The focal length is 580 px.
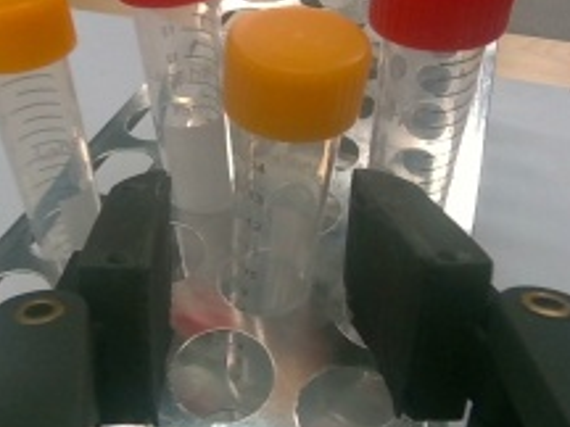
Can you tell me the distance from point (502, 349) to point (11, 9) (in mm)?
87

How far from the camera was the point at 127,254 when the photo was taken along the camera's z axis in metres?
0.075

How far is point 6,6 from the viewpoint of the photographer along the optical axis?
8.9 centimetres

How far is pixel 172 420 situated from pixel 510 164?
0.725 feet

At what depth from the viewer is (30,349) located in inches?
2.43

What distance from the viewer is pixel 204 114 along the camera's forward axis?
117 millimetres

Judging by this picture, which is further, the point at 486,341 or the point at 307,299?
the point at 307,299

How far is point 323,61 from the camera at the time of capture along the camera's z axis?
0.067 metres

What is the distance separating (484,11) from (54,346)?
0.074m

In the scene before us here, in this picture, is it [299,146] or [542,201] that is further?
[542,201]

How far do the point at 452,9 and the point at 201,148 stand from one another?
2.27 inches

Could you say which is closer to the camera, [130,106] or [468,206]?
[468,206]

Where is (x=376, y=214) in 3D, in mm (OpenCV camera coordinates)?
(13, 0, 86)

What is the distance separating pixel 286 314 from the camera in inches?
4.46

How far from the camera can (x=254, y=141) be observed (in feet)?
0.241

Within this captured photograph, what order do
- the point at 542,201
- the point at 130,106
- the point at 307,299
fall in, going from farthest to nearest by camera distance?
the point at 542,201
the point at 130,106
the point at 307,299

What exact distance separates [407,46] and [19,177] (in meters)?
0.079

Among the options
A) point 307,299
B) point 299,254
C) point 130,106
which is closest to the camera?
point 299,254

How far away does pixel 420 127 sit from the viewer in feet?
0.296

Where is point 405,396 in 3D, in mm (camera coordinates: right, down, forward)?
(16, 25, 80)

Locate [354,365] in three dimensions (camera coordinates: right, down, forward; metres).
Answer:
(0.012, 0.028, 0.106)

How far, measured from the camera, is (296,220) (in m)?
0.085

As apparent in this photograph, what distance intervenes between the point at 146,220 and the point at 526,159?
0.235 meters
